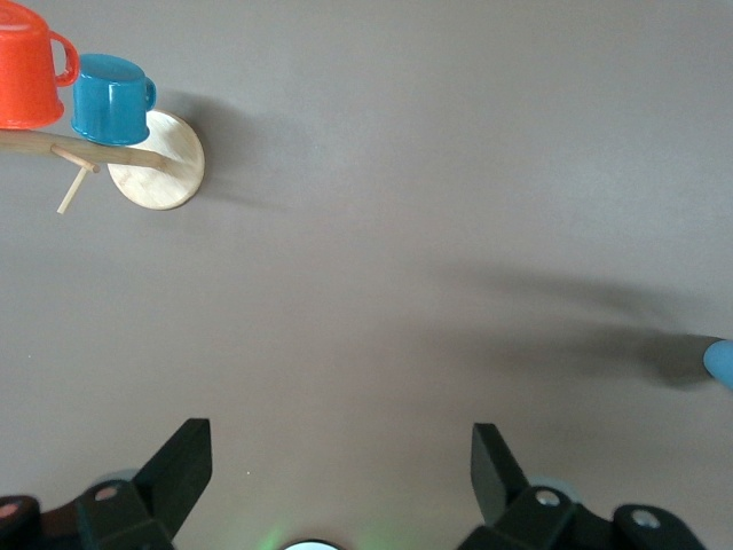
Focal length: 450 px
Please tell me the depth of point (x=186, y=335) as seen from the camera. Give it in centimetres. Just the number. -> 65.2
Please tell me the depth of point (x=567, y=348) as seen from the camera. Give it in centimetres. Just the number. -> 63.7
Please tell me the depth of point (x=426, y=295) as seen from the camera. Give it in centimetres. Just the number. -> 62.9
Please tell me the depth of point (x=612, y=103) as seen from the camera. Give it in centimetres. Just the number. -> 57.1
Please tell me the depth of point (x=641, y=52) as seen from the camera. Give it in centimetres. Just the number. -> 55.8
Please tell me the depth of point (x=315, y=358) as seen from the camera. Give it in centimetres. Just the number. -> 65.2
